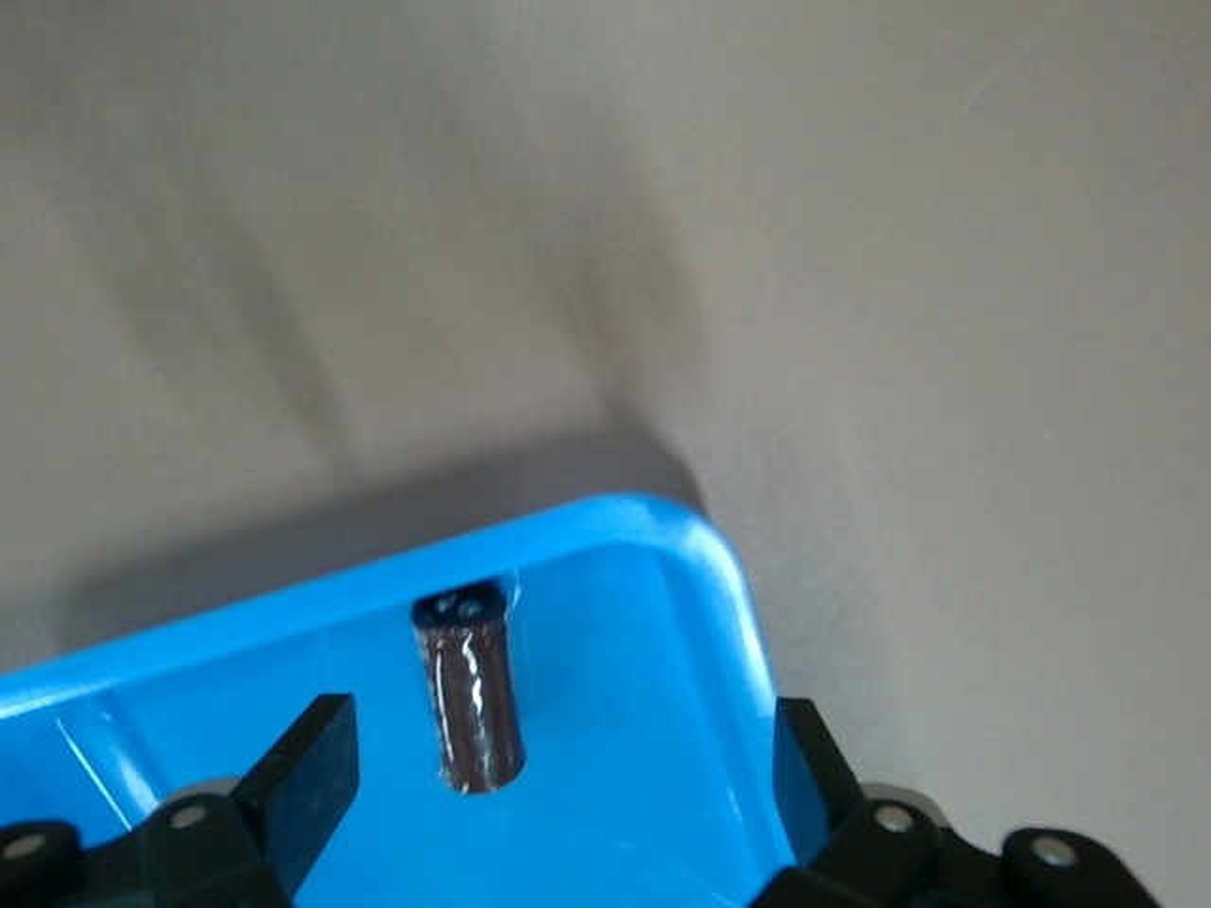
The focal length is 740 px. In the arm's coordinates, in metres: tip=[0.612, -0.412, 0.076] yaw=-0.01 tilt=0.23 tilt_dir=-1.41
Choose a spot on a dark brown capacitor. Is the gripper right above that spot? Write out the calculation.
Dark brown capacitor: pixel (460, 623)
Spot straight below the gripper: (569, 576)
Error right in the image ~ -0.032 m
Error up in the image ~ -0.004 m
Image right, in the arm's axes = (cos(yaw), sin(yaw)) = (cos(-0.01), sin(-0.01)) = (1.000, -0.010)
Image up, in the arm's axes = (-sin(yaw), cos(yaw)) = (0.010, 1.000)
Move = error right * image right + error up * image up = -0.032 * (1.000, -0.010) + (-0.004) * (0.010, 1.000) = (-0.032, -0.004) m
Target = tip + move = (0.612, -0.412) + (-0.032, -0.004) = (0.580, -0.416) m
Length of the move = sqrt((-0.032)**2 + (-0.004)**2) = 0.032 m
Lined up (within 0.02 m)? 0.032 >= 0.02, so no
